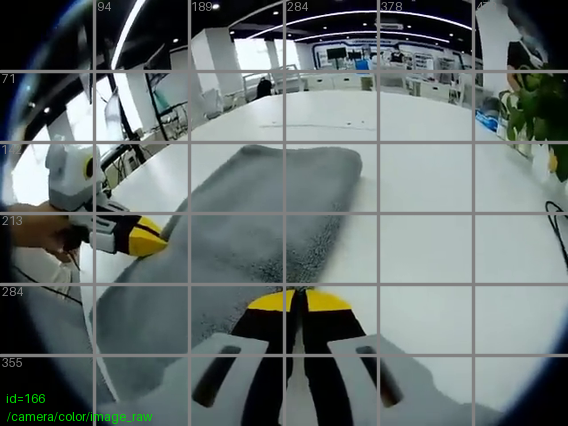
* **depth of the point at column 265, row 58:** 4.474 m
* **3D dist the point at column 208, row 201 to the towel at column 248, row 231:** 0.074 m
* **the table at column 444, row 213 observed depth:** 0.151 m
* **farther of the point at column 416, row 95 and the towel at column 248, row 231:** The point at column 416, row 95
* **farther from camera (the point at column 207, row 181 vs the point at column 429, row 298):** The point at column 207, row 181
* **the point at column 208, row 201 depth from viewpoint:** 0.194 m
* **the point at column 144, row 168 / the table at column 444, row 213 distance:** 0.773 m
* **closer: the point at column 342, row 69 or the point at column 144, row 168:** The point at column 144, row 168
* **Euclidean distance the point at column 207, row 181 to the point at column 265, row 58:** 6.320 m
